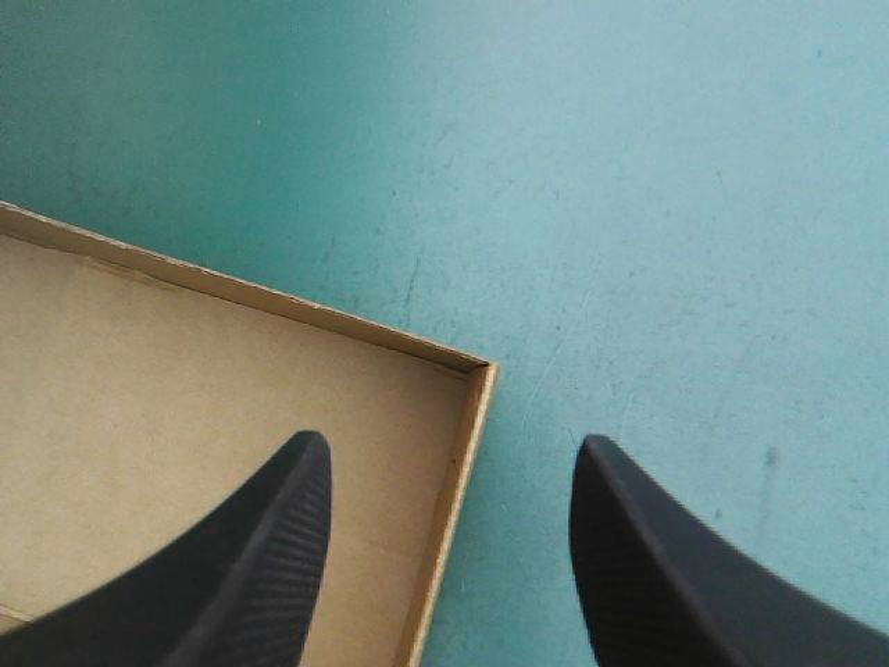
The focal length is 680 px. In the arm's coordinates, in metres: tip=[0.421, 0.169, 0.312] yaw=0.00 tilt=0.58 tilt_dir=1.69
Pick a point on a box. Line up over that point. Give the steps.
Box: pixel (167, 360)
Where the gripper would land: (474, 464)
Error right in the image ≈ -0.160 m
Error up in the image ≈ 0.050 m
Image right, in the arm's axes = (cos(yaw), sin(yaw)) = (cos(0.00), sin(0.00)) = (1.000, 0.000)
Image up, in the arm's axes = (-sin(yaw), cos(yaw)) = (0.000, 1.000)
Move = error right × image right + error up × image up = -0.160 × (1.000, 0.000) + 0.050 × (0.000, 1.000) = (-0.160, 0.050) m
New position = tip + move = (0.421, 0.169) + (-0.160, 0.050) = (0.261, 0.219) m
Length of the move = √((-0.160)² + 0.050²) = 0.168 m
Lined up before moving (within 0.02 m)? 0.168 ≥ 0.02, so no
